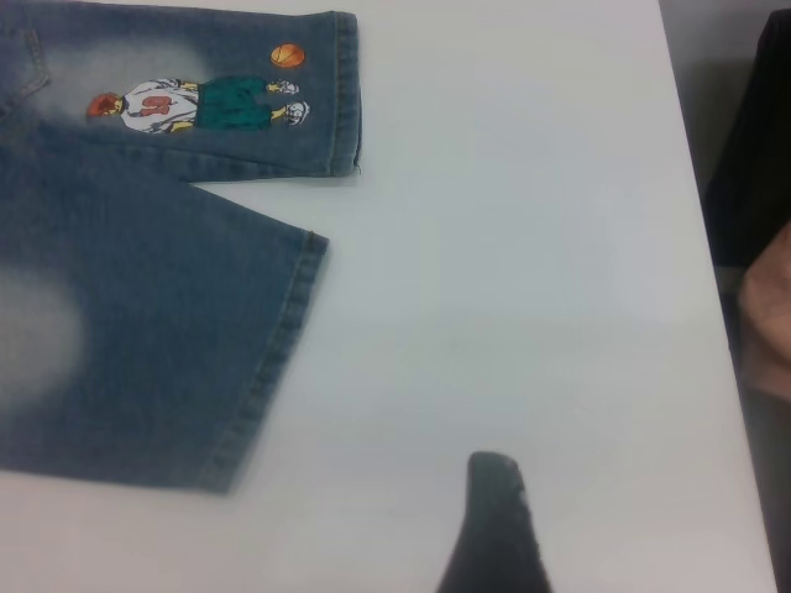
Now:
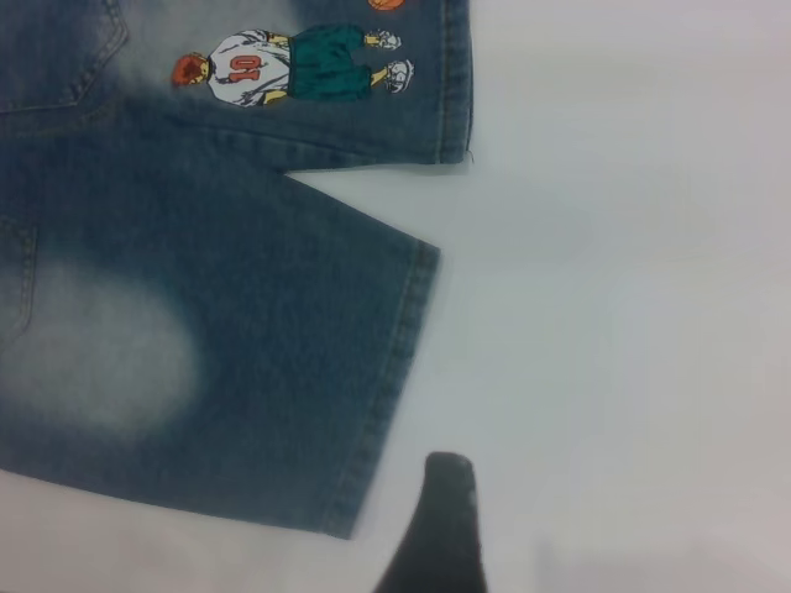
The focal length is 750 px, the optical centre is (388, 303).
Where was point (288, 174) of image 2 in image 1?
[191, 183]
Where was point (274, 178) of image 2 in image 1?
[176, 184]
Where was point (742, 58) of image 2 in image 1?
[584, 106]
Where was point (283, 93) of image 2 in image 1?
[190, 124]
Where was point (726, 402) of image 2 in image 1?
[588, 362]
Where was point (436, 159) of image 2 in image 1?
[328, 173]
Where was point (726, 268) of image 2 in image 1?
[581, 256]
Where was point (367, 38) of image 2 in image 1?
[269, 86]
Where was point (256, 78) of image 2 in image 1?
[165, 113]
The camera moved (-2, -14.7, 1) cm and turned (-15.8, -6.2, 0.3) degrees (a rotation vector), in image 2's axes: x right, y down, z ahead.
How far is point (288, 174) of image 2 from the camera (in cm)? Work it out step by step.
Same point in image 1: (191, 183)
Lens distortion: small
Corrected for the turn = (191, 183) rotated by (15.8, 6.2, -0.3) degrees = (262, -38)
Disparity in y = -38 − 174 = -212 px
Pixels from centre = -38 − 303 = -341 px
Depth = (focal length × move down − pixels from centre × move ahead) / disparity = (750 × (-14.7) − (-341) × 1) / (-212) = (-11025 − (-341)) / (-212) = -10684 / (-212) = 50.4 cm
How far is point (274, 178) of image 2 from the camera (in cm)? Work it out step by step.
Same point in image 1: (176, 184)
Lens distortion: small
Corrected for the turn = (176, 184) rotated by (15.8, 6.2, -0.3) degrees = (246, -37)
Disparity in y = -37 − 178 = -215 px
Pixels from centre = -37 − 303 = -340 px
Depth = (focal length × move down − pixels from centre × move ahead) / disparity = (750 × (-14.7) − (-340) × 1) / (-215) = (-11025 − (-340)) / (-215) = -10685 / (-215) = 49.7 cm
